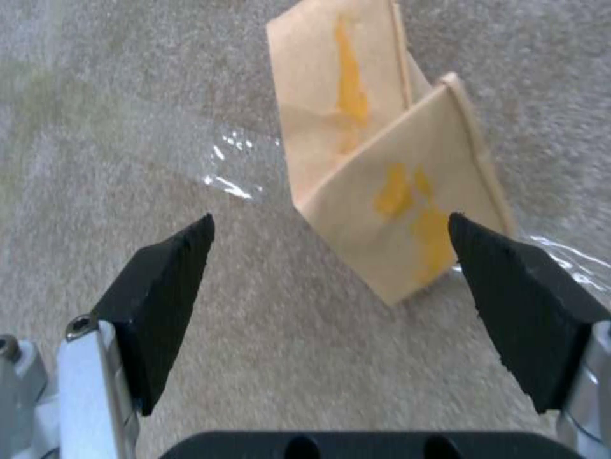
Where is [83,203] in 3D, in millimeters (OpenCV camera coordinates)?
(-220, -20, 304)

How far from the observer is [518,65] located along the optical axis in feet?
0.65

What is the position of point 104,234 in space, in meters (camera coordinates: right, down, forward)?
(-0.191, 0.002, 0.291)

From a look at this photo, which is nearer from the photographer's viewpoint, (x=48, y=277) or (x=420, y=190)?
(x=420, y=190)

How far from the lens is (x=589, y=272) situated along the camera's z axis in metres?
0.18

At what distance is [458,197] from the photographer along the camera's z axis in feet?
0.48

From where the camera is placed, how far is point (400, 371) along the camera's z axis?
0.662 feet

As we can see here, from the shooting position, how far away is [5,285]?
1.067ft

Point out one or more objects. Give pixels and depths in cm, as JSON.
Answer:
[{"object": "tan paper bag", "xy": [382, 178], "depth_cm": 13.8}]

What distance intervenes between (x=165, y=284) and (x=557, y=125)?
0.744 ft

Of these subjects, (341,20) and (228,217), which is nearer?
(341,20)

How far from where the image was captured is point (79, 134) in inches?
12.41

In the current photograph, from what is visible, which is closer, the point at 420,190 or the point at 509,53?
the point at 420,190

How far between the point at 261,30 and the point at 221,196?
11.0cm

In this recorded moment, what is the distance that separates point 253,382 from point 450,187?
17.1cm

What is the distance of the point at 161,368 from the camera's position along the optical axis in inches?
3.47

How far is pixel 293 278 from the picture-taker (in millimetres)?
231

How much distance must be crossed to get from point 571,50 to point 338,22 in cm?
14.9
